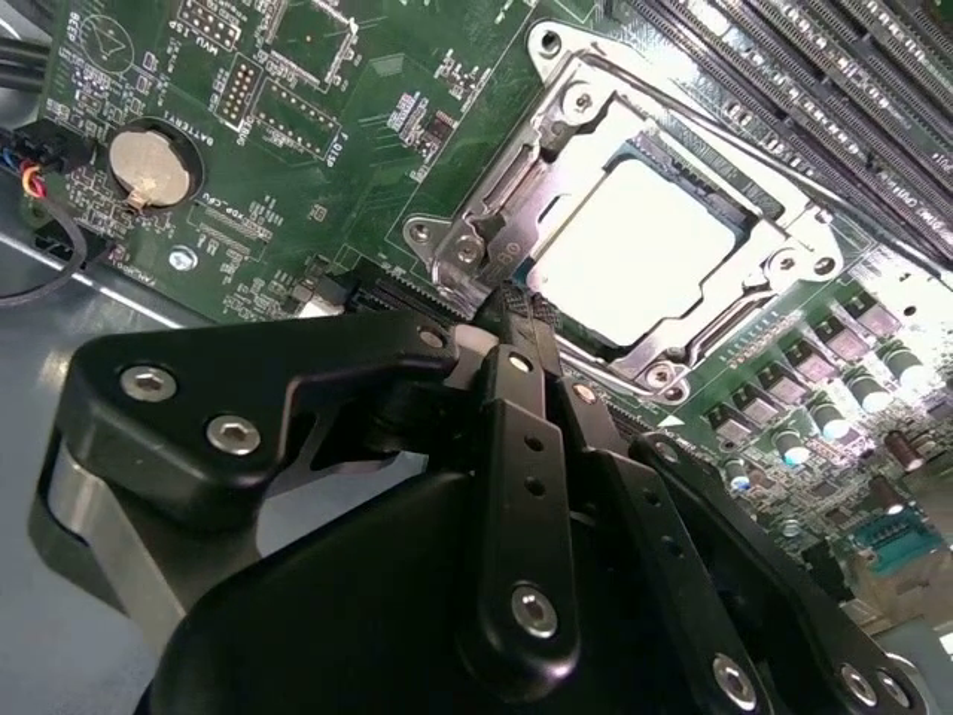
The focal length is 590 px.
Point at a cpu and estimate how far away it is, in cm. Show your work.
Location: (635, 239)
Edges: (581, 324), (687, 193)
Size in pixels = √((687 − 581)² + (324 − 193)²) = 169 px
Actual size ≈ 4.3 cm
Depth = focal length × actual size / size in pixels = 590 × 4.3 / 169 = 15.0 cm
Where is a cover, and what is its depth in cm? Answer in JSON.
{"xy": [775, 248], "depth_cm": 14.9}
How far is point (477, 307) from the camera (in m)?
0.168
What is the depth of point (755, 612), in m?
0.092
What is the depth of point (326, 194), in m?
0.155
